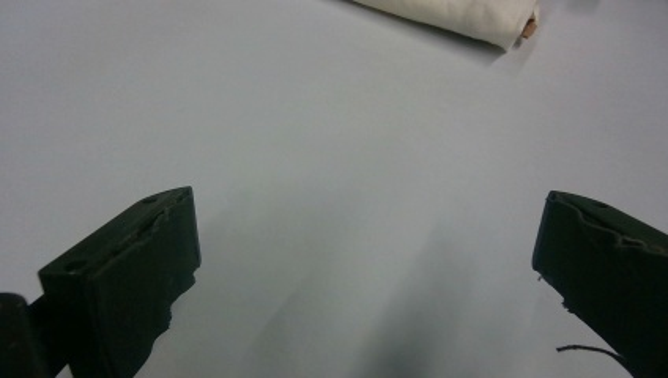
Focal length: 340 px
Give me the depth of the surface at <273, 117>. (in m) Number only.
0.183

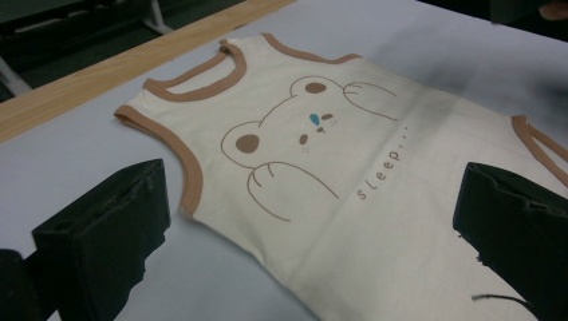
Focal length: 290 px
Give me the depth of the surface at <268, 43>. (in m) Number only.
0.373

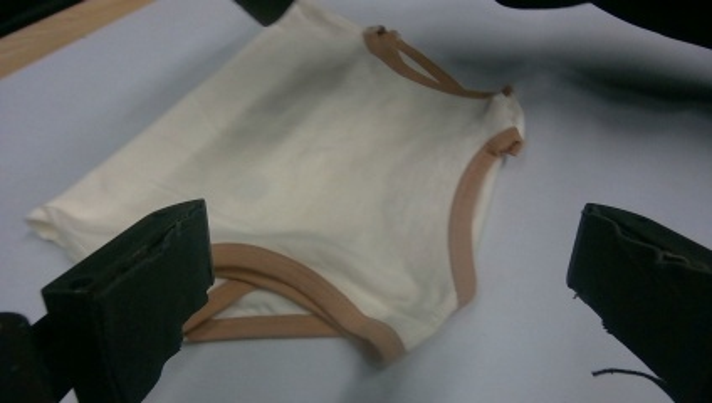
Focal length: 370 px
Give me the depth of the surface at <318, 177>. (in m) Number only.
0.229

